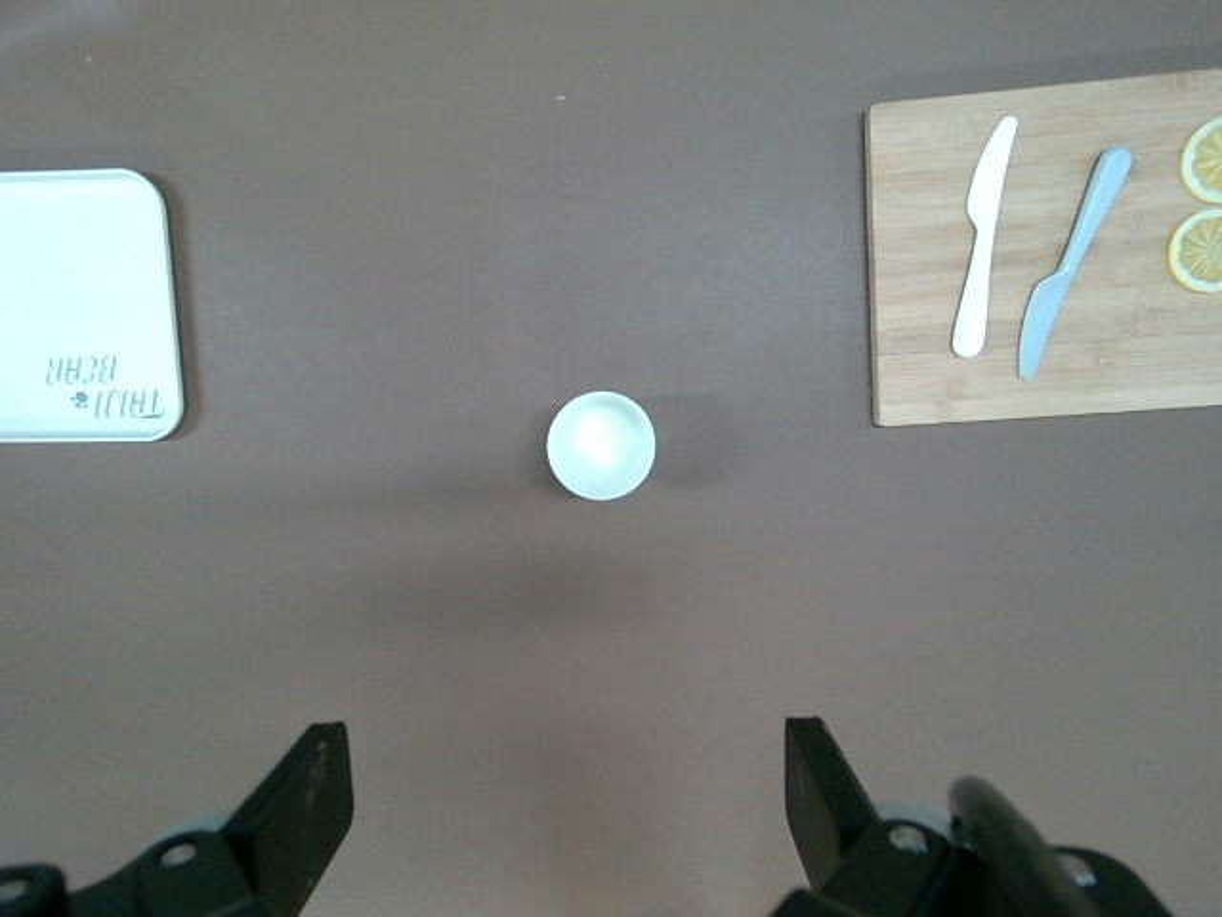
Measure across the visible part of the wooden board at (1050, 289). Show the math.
Physical size ≈ 23.7 cm
Endpoints: (1038, 88), (1058, 412)
Apparent size = √((1058 − 1038)² + (412 − 88)²) = 325 px
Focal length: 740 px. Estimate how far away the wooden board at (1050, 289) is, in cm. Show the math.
Distance from the camera = focal length × physical size / apparent size = 740 × 23.7 / 325 = 54.0 cm
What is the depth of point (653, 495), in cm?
60.4
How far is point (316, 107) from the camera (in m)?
0.581
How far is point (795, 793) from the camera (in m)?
0.138
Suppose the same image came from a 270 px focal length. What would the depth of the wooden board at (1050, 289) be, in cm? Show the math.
Distance from the camera = focal length × physical size / apparent size = 270 × 23.7 / 325 = 19.7 cm
